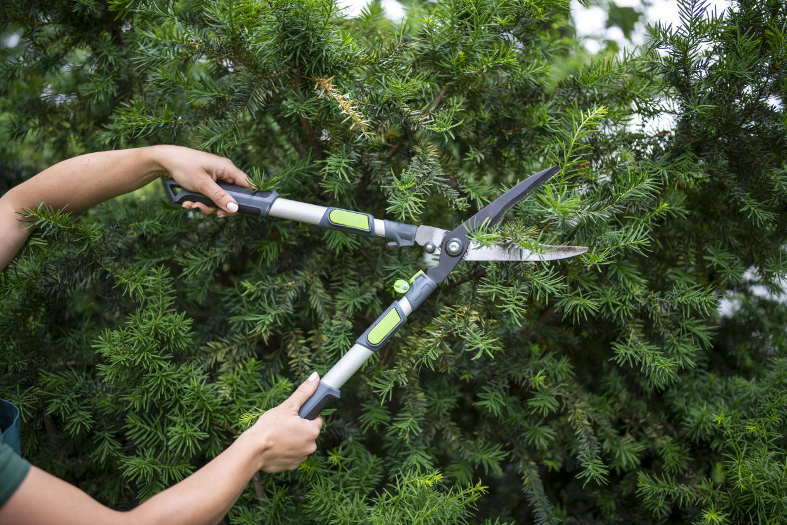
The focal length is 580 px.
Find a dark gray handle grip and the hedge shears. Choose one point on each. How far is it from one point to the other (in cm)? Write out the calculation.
Dark gray handle grip: at (234, 191), depth ≈ 90.3 cm
Hedge shears: at (396, 235), depth ≈ 88.3 cm
Gap across the image ≈ 26.5 cm
Depth gap = 90.3 - 88.3 = 2.0 cm
Total distance = sqrt(gap across the image^2 + depth gap^2) = sqrt(26.5^2 + 2.0^2) = 26.6 cm
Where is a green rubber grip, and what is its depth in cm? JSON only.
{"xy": [348, 221], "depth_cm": 87.8}
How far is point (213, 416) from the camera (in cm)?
89.6
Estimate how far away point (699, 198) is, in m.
1.008
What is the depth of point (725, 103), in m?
0.865
